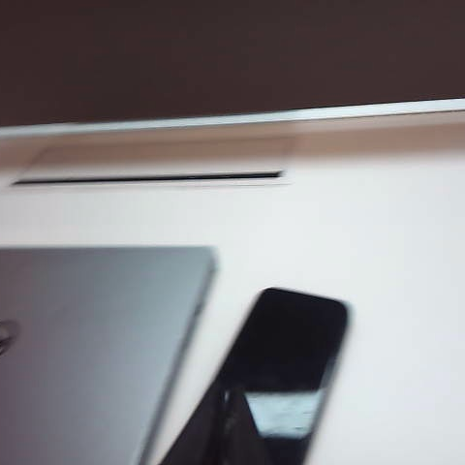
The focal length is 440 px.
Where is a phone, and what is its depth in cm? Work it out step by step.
Location: (257, 391)
Endpoints: (221, 365), (316, 421)
Size in pixels = sqrt((316 - 221)^2 + (421 - 365)^2) = 110 px
Physical size: about 7.9 cm
Distance = focal length * physical size / size in pixels = 440 * 7.9 / 110 = 31.6 cm
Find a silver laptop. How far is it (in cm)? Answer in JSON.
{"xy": [72, 334], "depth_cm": 35.5}
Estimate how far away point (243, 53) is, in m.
0.553
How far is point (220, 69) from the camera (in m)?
0.574
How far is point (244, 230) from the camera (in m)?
0.457
